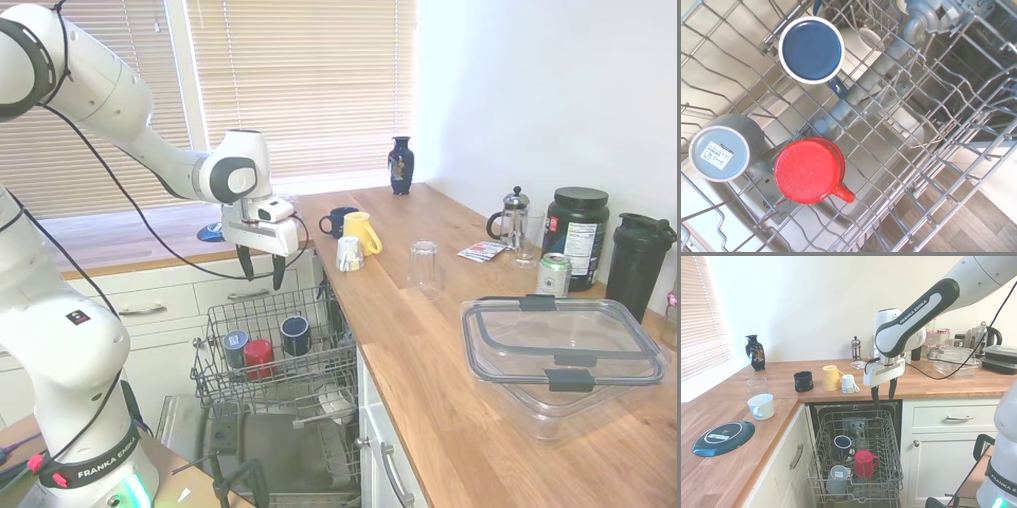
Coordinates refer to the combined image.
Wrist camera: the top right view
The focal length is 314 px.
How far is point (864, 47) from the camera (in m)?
0.79
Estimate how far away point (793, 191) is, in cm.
38.4
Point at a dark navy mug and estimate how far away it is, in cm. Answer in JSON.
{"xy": [811, 50], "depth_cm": 41.3}
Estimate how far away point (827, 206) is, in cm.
79.4
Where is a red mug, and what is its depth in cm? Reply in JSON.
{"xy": [810, 170], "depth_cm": 38.5}
